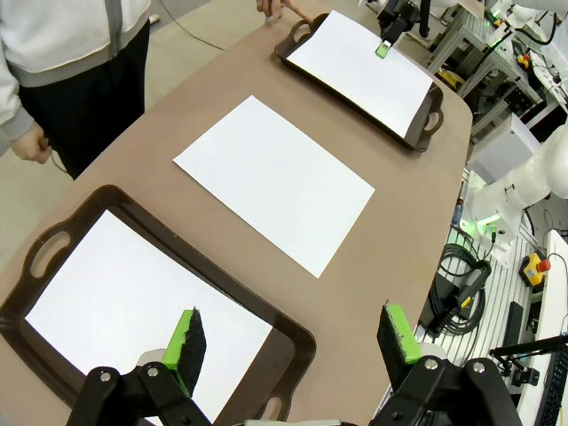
- Along its longest axis, how long is the paper sheet near (287, 186) (centimetres)? A rough figure will do.
- about 30 centimetres
- nearer the camera? the dark tray near (275, 373) or the paper sheet near (287, 186)
- the dark tray
- Give an estimate of the distance between the paper sheet near (287, 186) and the dark tray near (275, 373). [centimetres] A rough figure will do.
- about 29 centimetres
